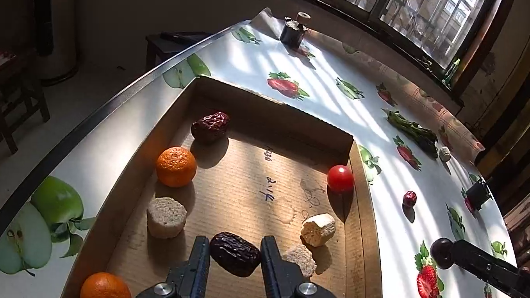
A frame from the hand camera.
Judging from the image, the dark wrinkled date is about 0.026 meters long.
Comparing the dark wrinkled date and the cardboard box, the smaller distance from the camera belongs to the dark wrinkled date.
